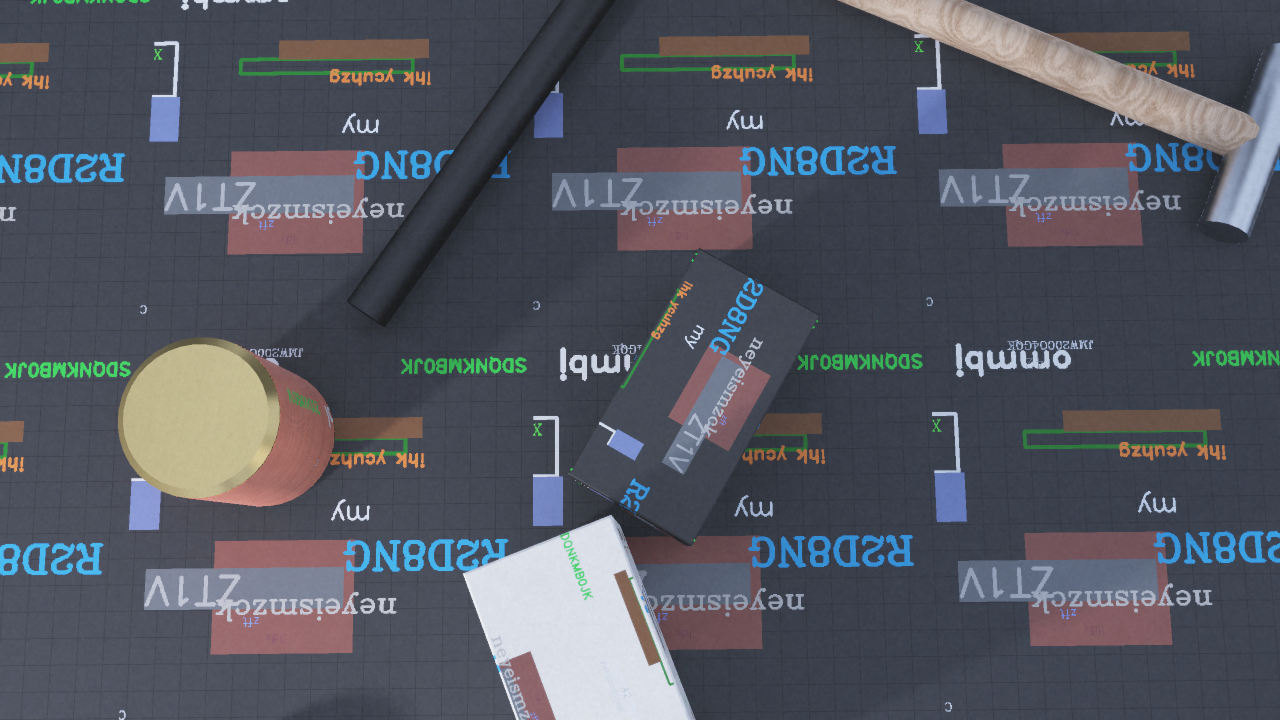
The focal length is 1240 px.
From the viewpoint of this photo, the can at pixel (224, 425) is 560 mm away.
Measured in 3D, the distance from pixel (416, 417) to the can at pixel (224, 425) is 130 mm.
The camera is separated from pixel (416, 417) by 671 mm.
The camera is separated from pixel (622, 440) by 594 mm.
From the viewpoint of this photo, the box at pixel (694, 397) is 597 mm away.
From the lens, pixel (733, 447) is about 593 mm away.
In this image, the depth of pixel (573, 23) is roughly 679 mm.
